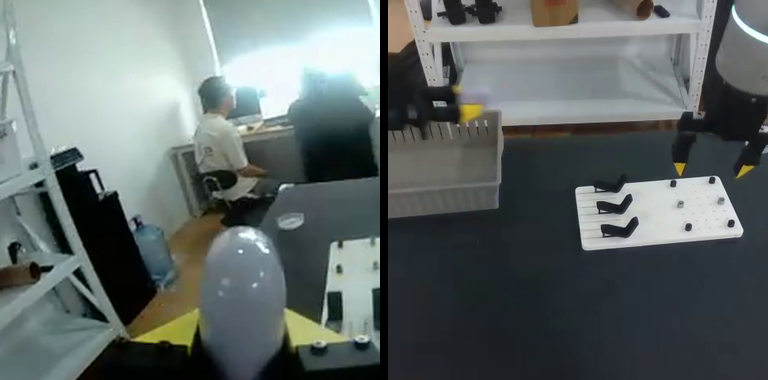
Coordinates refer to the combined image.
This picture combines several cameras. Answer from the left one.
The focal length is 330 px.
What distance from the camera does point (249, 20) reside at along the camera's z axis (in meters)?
2.719

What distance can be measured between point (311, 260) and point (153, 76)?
2.462 meters

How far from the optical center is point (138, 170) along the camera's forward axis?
8.088 ft

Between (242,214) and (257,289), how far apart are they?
2.122 meters

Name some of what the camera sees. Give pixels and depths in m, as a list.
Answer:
- white egg-shaped earbud case (245, 281): 0.082 m

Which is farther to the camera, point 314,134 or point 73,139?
point 73,139

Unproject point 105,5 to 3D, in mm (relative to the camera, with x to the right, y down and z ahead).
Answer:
(-718, -1445, 2231)

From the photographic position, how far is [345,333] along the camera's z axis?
33.9 centimetres

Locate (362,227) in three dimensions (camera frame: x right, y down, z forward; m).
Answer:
(0.339, 0.077, 0.578)

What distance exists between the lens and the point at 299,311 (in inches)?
16.58

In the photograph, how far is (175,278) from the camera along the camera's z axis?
2.069 meters

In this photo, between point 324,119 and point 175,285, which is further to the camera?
point 175,285

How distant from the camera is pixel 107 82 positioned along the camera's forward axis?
2.251 metres

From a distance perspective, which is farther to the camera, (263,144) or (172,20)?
(172,20)

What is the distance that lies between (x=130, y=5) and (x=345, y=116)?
1.987 metres

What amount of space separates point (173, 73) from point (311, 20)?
1.347 meters

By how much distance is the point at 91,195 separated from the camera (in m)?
1.747

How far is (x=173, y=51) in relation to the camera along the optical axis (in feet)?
9.567
